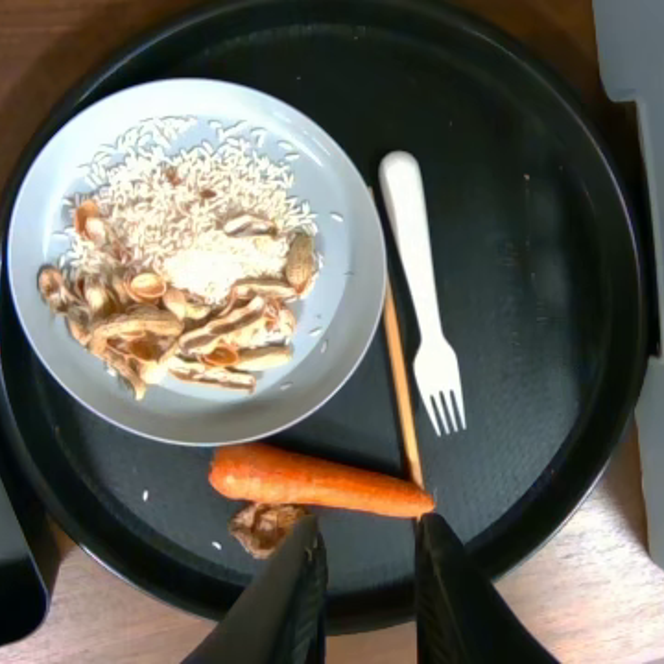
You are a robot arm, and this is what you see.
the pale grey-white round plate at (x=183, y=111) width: 18.6 centimetres.
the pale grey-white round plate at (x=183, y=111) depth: 29.8 centimetres.
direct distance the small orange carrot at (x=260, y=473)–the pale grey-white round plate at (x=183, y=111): 19.0 centimetres.
